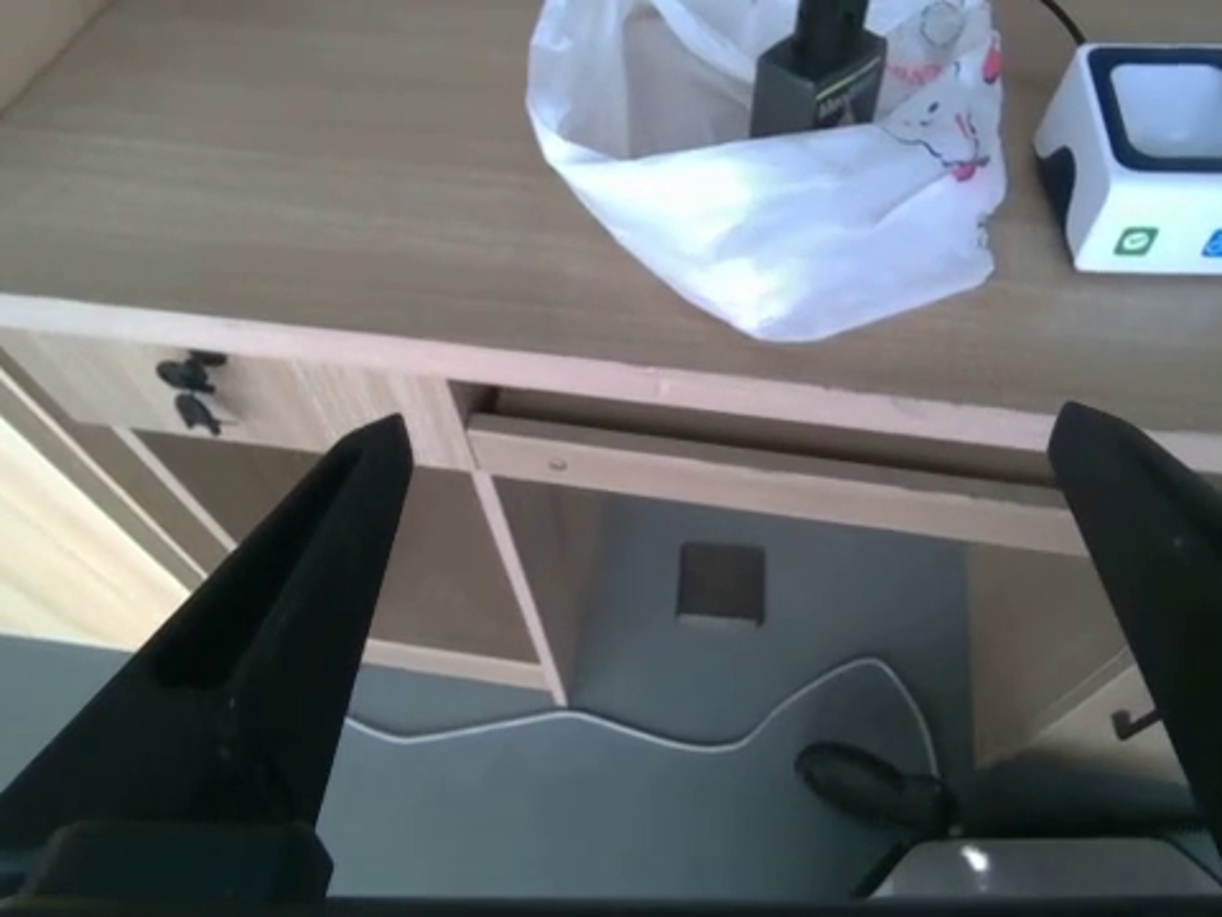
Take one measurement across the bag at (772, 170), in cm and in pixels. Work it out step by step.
Actual size ≈ 22.0 cm
Opposite edges: (556, 170), (1004, 170)
Size in the image = 1004 − 556 = 448 px
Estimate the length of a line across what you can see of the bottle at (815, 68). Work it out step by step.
Actual size ≈ 5.9 cm
Opposite edges: (759, 68), (882, 68)
Size in the image = 882 − 759 = 123 px
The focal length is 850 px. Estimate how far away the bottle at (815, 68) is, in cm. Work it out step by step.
Depth = focal length × actual size / size in the image = 850 × 5.9 / 123 = 40.8 cm
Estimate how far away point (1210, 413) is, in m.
0.398
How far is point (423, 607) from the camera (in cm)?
95.2
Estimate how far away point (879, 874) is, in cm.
89.7
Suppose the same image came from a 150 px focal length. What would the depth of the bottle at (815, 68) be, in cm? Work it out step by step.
Depth = focal length × actual size / size in the image = 150 × 5.9 / 123 = 7.2 cm
